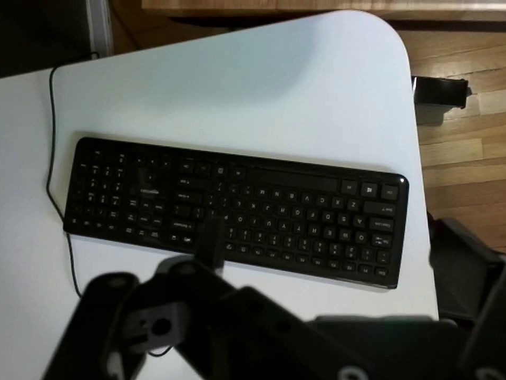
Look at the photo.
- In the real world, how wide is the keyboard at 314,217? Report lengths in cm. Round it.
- 14 cm or so.
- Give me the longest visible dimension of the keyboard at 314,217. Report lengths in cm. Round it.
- About 45 cm.
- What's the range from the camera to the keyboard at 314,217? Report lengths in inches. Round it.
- 19 in.
